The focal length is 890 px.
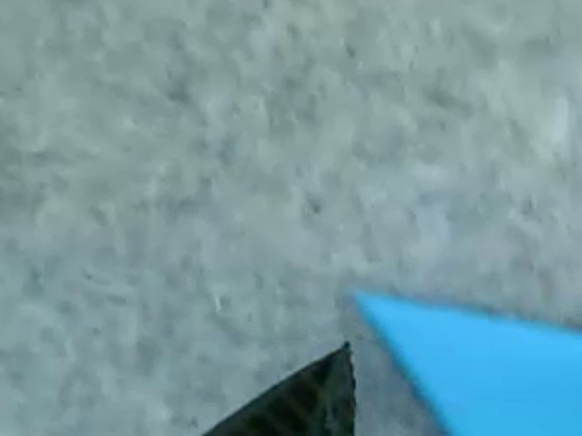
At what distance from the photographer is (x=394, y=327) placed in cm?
11.2

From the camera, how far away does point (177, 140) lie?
0.421ft

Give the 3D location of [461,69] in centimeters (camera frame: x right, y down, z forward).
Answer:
(2.3, -2.1, 12.2)

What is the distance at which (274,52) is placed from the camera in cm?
12.7

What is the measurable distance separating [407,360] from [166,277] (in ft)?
0.122

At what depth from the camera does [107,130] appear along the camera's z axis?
130mm

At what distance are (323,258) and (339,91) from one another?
0.023 metres

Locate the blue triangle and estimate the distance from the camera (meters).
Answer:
(506, 405), 0.109 meters

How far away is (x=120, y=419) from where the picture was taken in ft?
0.417

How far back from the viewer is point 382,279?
0.400 feet

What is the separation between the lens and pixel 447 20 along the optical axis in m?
0.123

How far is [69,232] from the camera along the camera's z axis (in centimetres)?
13.0

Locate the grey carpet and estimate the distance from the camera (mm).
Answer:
(166,30), 130 mm

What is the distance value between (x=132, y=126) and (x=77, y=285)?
0.078 feet

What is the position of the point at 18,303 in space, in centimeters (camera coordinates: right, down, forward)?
(-3.8, 1.2, 13.1)
